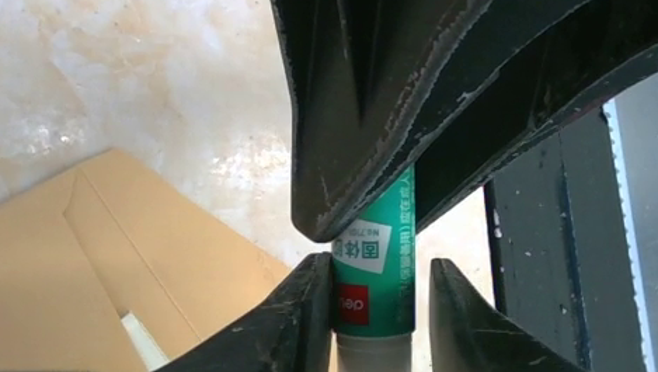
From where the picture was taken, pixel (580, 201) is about 15.7 in away.
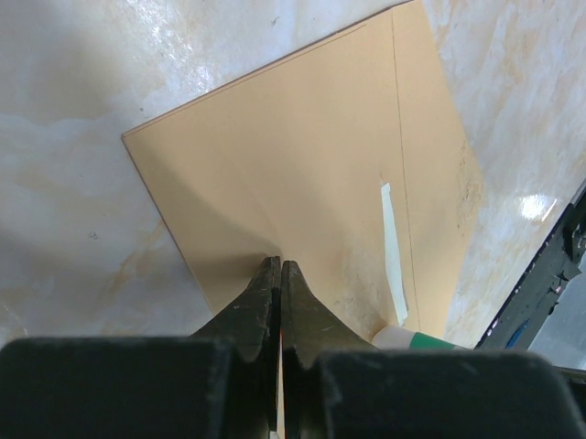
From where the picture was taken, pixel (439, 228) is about 9.1 in away.
